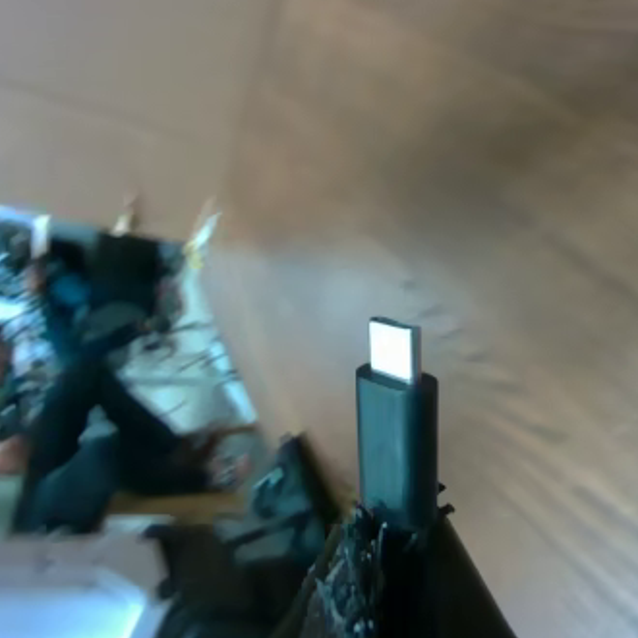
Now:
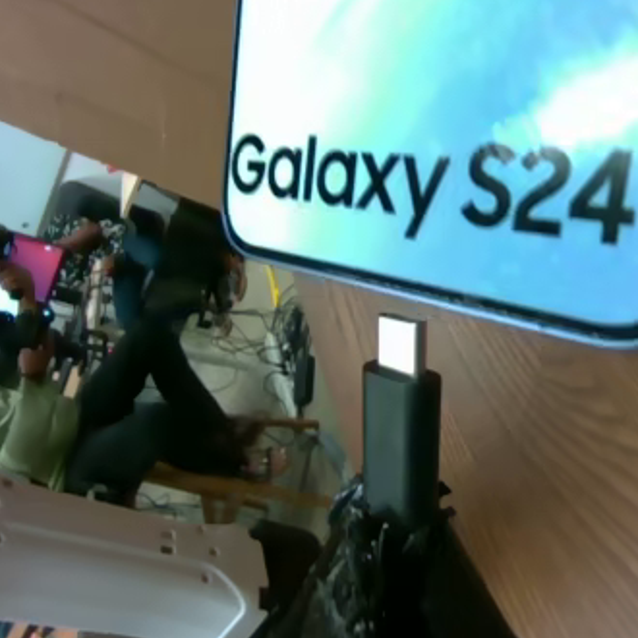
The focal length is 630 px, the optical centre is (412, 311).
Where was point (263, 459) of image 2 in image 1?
[226, 468]
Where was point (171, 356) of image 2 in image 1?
[114, 386]
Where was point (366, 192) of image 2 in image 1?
moved
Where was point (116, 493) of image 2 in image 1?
[80, 532]
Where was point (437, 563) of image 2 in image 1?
on the gripper
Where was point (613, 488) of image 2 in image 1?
[486, 423]
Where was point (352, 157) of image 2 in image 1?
moved
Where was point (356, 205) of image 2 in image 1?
moved
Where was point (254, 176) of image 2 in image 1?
moved
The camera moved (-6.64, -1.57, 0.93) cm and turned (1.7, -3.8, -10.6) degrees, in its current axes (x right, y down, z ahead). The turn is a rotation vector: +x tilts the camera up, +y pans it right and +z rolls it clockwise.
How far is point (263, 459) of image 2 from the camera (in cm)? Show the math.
Same point in image 1: (226, 468)
Lens distortion: small
Corrected for the turn = (226, 468) rotated by (-1.7, 3.8, 10.6) degrees = (242, 452)
Parallax in x = 242 - 263 = -21 px
Pixels from centre = 242 - 412 = -170 px
Depth = (focal length * move right - pixels from centre * move ahead) / parallax = (630 * (-6.64) - (-170) * 0.93) / (-21) = (-4183.2 - (-158.1)) / (-21) = -4025.1 / (-21) = 191.7 cm
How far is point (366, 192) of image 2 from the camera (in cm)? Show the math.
Same point in image 1: it moved, so can't triangulate
Estimated depth ~ 8.0 cm
